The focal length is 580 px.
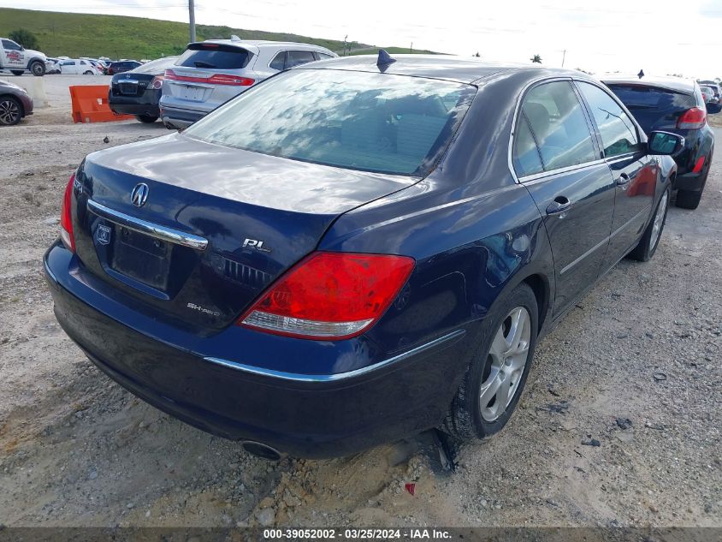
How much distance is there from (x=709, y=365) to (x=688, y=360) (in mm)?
115

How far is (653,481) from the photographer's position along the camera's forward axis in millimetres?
2519

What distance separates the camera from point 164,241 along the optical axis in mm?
1975

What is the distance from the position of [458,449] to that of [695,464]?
107 cm

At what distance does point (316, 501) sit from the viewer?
233 centimetres

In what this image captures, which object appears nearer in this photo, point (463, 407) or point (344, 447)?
point (344, 447)

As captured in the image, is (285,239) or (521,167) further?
(521,167)

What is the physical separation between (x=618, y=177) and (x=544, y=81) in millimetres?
948

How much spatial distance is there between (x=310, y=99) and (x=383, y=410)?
163 cm

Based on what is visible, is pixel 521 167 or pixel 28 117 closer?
pixel 521 167

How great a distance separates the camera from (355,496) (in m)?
2.36

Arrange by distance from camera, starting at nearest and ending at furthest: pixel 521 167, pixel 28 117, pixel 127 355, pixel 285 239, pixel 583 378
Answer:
1. pixel 285 239
2. pixel 127 355
3. pixel 521 167
4. pixel 583 378
5. pixel 28 117

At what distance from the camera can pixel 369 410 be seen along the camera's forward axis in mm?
1924

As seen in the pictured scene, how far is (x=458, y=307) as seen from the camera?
2109 mm

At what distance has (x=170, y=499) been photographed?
2294mm

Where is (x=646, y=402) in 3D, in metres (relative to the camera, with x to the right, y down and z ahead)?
(1.52, 0.70, 3.11)

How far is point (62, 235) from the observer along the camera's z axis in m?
2.59

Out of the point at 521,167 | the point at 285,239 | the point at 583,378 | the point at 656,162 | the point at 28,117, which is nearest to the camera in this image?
the point at 285,239

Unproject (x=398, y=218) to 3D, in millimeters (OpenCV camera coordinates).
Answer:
(124, -174, 1943)

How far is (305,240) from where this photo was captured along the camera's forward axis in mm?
1790

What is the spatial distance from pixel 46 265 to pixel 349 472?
5.27 ft

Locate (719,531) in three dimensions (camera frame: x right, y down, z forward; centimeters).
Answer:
(140, 102, 228)

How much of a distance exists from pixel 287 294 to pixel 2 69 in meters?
39.2
